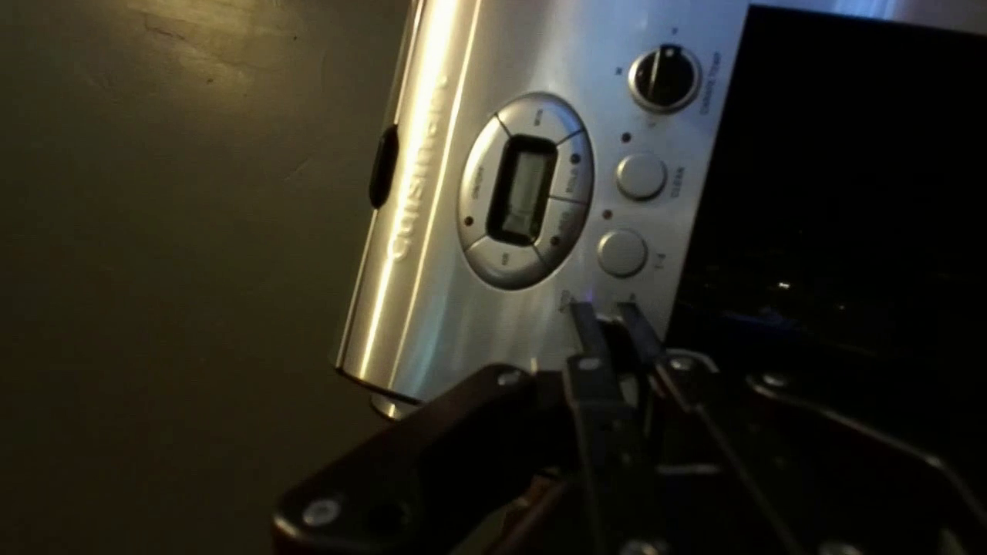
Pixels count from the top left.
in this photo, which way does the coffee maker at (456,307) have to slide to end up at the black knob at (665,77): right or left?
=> right
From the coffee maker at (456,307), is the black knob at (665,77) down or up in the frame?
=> up
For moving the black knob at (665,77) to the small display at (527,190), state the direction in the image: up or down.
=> down
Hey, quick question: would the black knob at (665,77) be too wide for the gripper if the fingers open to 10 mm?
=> Yep.
